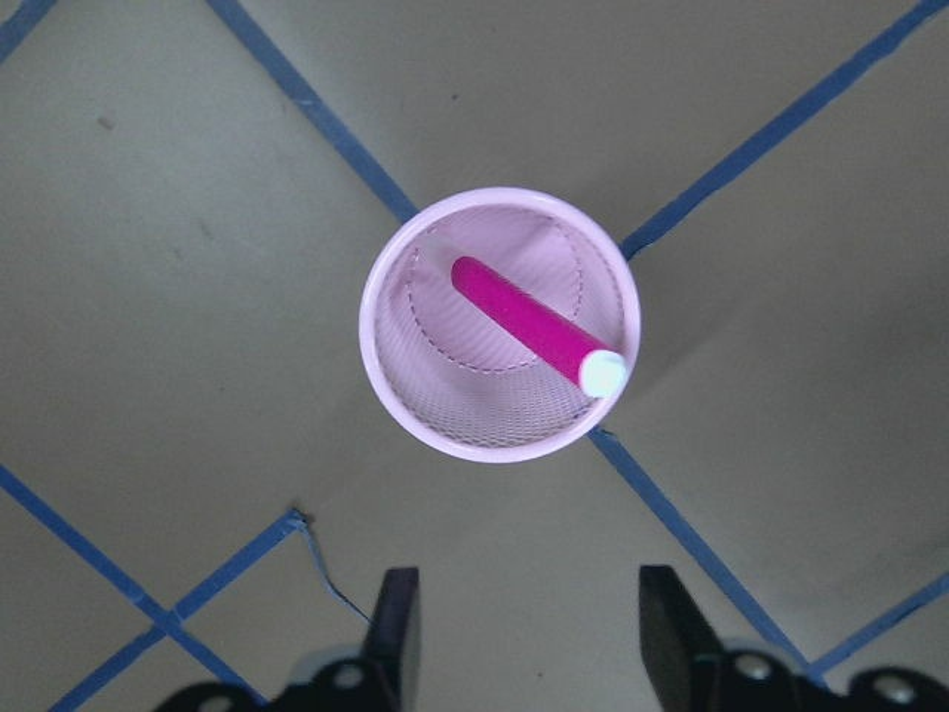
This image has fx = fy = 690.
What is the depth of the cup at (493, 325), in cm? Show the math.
Real size ~ 9.1 cm
Endpoints: (359, 325), (641, 325)
Size in pixels = 641 - 359 = 282 px
Distance = focal length * real size / size in pixels = 690 * 9.1 / 282 = 22.3 cm
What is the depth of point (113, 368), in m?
0.33
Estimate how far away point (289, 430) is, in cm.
33.6
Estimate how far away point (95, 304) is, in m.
0.32
